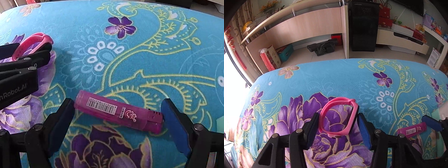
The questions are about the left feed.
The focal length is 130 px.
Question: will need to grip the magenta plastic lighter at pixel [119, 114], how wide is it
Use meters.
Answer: 0.020m

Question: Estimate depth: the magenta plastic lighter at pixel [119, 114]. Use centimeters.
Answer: 10.8cm

